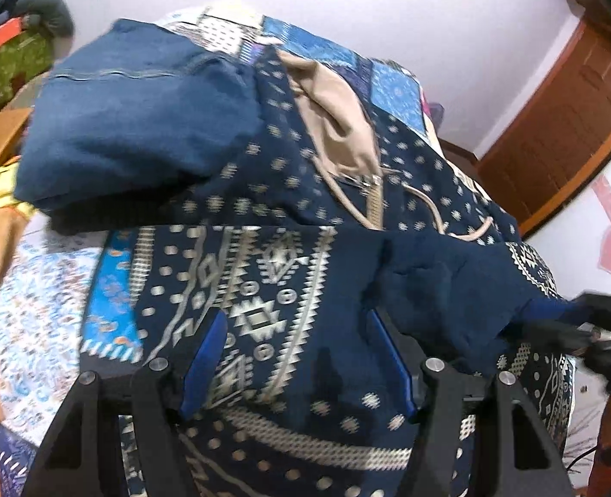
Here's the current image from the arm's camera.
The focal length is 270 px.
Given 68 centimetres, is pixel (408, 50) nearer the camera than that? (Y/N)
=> N.
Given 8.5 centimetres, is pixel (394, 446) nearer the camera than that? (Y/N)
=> N.
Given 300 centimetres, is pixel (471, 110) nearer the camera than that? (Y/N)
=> Y.
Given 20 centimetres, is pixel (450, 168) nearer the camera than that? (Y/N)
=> N.
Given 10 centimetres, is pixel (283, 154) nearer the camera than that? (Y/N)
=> N.
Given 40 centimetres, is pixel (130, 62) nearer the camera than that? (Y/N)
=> Y.
